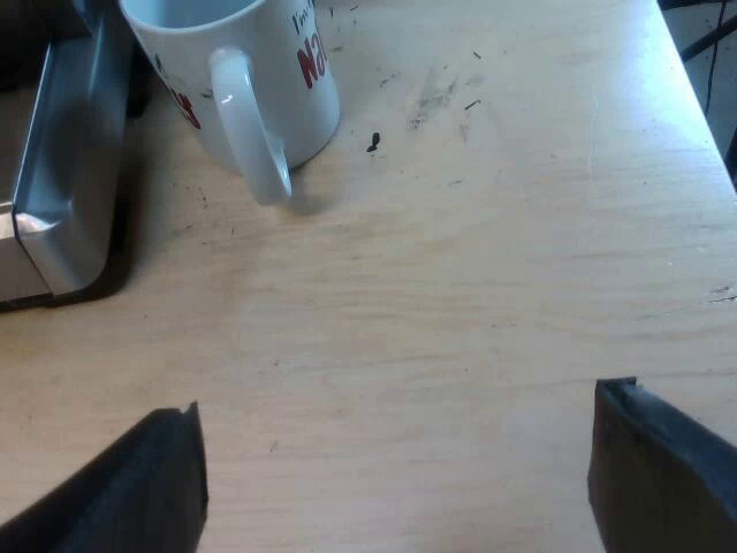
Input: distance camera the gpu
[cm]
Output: This photo doesn't show any gpu.
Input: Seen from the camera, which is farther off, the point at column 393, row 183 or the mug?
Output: The point at column 393, row 183.
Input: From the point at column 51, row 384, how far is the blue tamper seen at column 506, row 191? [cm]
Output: I can't spot any blue tamper.
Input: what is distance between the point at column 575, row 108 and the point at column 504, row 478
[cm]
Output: Around 19.4 cm.
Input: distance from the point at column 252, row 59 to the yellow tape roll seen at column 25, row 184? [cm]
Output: The camera can't see the yellow tape roll from here.
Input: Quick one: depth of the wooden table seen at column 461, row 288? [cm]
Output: Around 32.0 cm.
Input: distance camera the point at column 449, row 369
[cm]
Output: Around 30.1 cm.
